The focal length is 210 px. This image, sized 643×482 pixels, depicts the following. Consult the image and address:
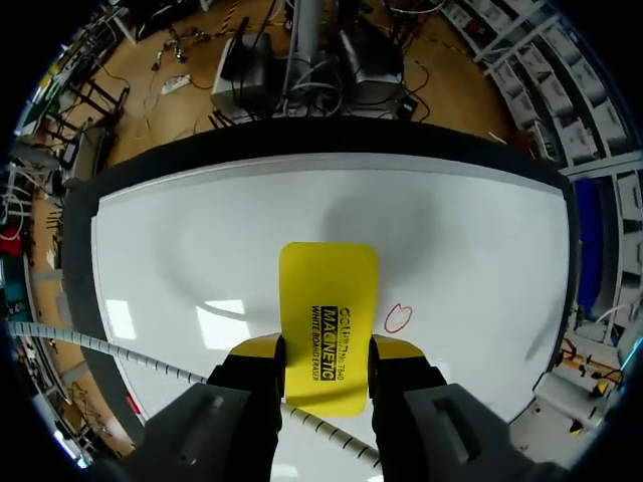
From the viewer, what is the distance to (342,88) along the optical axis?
0.745m

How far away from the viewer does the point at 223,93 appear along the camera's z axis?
0.601 m

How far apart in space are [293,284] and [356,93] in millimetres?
935

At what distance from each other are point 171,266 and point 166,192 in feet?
0.248

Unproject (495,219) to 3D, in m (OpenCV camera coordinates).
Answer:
(0.214, -0.034, 0.204)

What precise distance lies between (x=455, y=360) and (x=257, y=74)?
1.000 metres

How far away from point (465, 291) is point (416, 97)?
1.369 m

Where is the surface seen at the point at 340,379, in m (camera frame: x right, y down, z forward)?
(0.007, 0.067, 0.091)

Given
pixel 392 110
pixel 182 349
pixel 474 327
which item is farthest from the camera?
pixel 392 110

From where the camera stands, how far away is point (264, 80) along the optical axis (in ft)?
1.998

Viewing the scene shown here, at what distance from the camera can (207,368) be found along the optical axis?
0.169 meters

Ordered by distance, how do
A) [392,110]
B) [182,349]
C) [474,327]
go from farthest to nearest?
1. [392,110]
2. [474,327]
3. [182,349]

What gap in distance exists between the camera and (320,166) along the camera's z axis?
181mm

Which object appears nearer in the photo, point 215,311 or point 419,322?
point 215,311

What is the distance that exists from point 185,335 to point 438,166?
31.9 cm

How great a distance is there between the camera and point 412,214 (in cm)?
19.0

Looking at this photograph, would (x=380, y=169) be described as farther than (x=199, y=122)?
No

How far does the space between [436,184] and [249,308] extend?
220 millimetres

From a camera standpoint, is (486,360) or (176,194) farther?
(486,360)

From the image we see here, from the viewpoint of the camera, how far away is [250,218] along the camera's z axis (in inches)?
6.90

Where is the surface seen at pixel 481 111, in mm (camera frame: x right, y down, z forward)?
(1252, -1083, 1103)

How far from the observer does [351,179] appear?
184 millimetres

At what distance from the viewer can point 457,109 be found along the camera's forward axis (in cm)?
107.2
